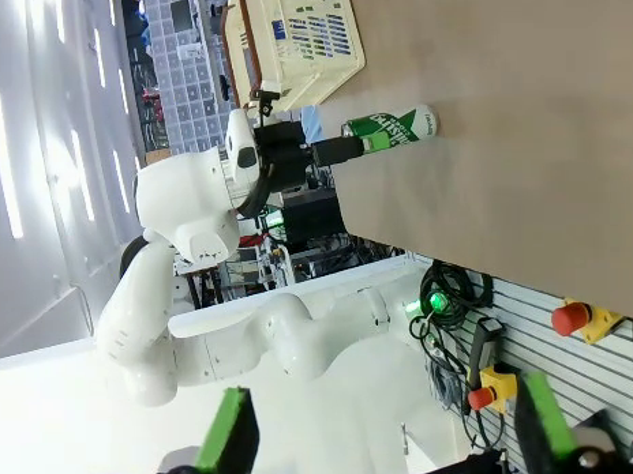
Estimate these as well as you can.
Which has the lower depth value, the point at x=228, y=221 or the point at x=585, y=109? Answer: The point at x=585, y=109.
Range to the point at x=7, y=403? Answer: 1.762 m.
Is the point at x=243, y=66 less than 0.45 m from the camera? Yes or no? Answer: No.
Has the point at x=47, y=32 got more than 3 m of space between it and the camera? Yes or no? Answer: Yes.
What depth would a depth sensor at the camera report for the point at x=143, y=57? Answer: 5.861 m.
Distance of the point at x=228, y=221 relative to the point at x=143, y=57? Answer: 6.095 m.
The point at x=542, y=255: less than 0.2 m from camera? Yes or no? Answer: No.
